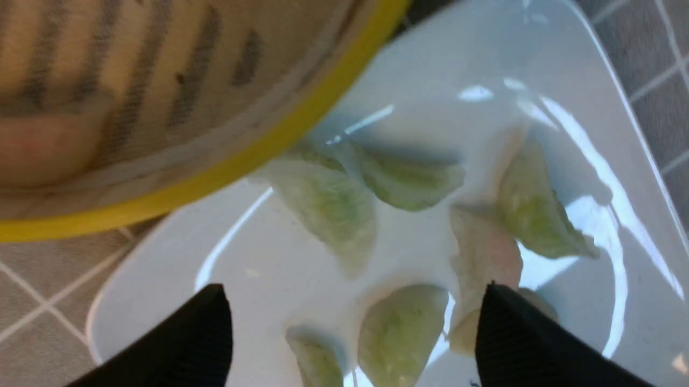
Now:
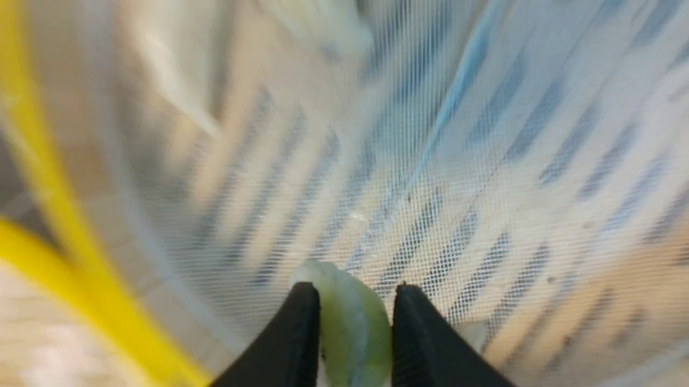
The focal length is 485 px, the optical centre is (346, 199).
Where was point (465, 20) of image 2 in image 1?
out of view
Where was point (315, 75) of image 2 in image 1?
out of view
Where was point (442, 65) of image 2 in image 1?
out of view
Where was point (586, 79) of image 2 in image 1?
out of view
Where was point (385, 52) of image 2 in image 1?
out of view
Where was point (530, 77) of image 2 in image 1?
out of view
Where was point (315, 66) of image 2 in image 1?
out of view
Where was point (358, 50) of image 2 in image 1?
out of view
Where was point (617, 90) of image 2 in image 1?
out of view
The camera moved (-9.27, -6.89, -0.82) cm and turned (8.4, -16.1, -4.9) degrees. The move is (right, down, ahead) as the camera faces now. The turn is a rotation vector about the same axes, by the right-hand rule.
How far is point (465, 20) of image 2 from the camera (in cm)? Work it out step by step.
Same point in image 1: out of view, so can't triangulate
Estimated depth ≈ 16.0 cm
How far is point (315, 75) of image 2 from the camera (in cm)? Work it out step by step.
Same point in image 1: out of view, so can't triangulate
Estimated depth ≈ 17.1 cm
